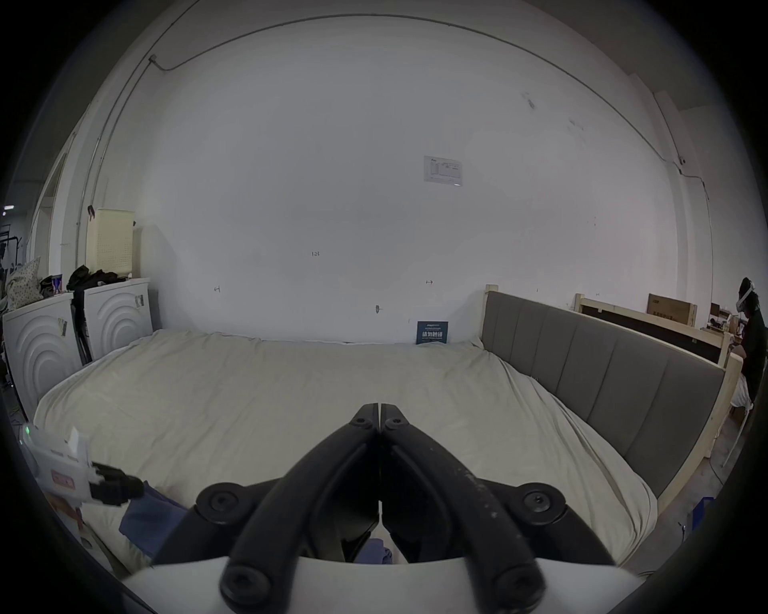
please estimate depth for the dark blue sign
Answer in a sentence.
Measured from the camera, the dark blue sign is 1237 mm away.

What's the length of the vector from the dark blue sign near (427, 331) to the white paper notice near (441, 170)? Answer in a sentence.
Measured in 3D, the distance from the dark blue sign near (427, 331) to the white paper notice near (441, 170) is 907 mm.

